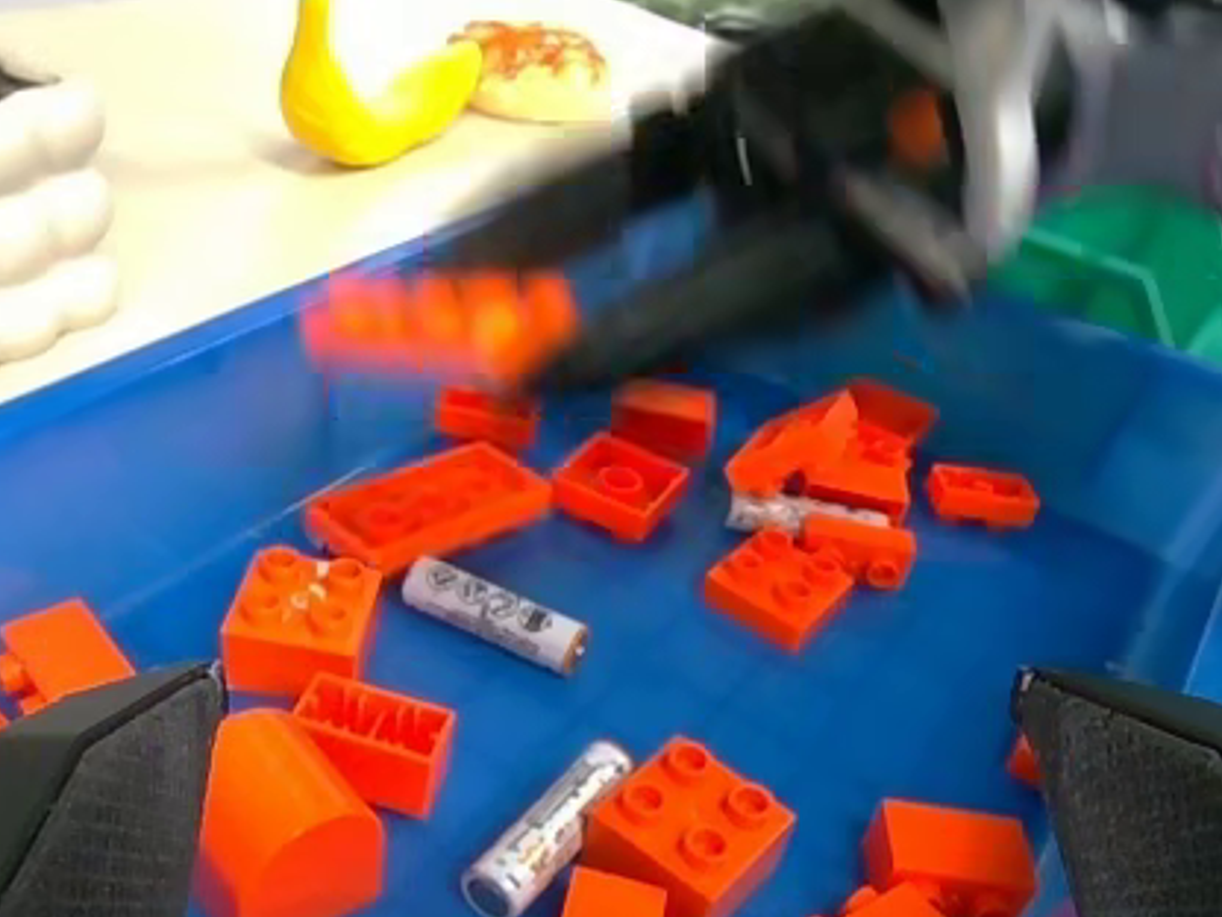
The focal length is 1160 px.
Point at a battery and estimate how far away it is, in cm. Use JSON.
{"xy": [539, 844], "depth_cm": 22.7}
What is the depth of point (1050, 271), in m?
0.352
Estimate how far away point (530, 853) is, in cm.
22.6
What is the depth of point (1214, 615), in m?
0.233
